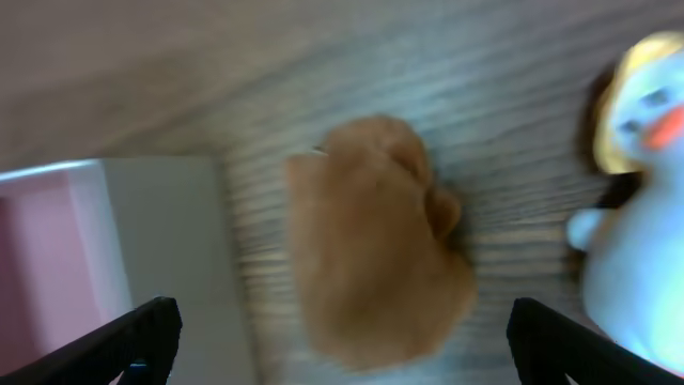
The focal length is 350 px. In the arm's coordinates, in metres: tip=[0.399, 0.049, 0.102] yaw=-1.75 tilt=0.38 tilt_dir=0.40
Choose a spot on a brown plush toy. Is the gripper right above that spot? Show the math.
Brown plush toy: pixel (374, 251)
Spot straight below the gripper: (357, 278)
Gap right in the picture ≈ 0.005 m
Gap up in the picture ≈ 0.010 m
Picture right, in the arm's axes = (cos(yaw), sin(yaw)) = (cos(-1.75), sin(-1.75)) = (-0.178, -0.984)
Picture up, in the arm's axes = (-sin(yaw), cos(yaw)) = (0.984, -0.178)
Move = gap right × picture right + gap up × picture up = 0.005 × (-0.178, -0.984) + 0.010 × (0.984, -0.178) = (0.009, -0.007) m
Goal = tip + move = (0.399, 0.049) + (0.009, -0.007) = (0.408, 0.042) m
Distance to move = √(0.009² + (-0.007)²) = 0.011 m
Lined up (within 0.02 m)? 0.011 < 0.02, so yes
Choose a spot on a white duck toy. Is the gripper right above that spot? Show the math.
White duck toy: pixel (641, 203)
Spot straight below the gripper: (357, 278)
Gap right in the picture ≈ 0.104 m
Gap up in the picture ≈ 0.026 m
Picture right, in the arm's axes = (cos(yaw), sin(yaw)) = (cos(-1.75), sin(-1.75)) = (-0.178, -0.984)
Picture up, in the arm's axes = (-sin(yaw), cos(yaw)) = (0.984, -0.178)
Move = gap right × picture right + gap up × picture up = 0.104 × (-0.178, -0.984) + 0.026 × (0.984, -0.178) = (0.007, -0.107) m
Goal = tip + move = (0.399, 0.049) + (0.007, -0.107) = (0.406, -0.058) m
Distance to move = √(0.007² + (-0.107)²) = 0.107 m
Lined up (within 0.02 m)? 0.107 ≥ 0.02, so no
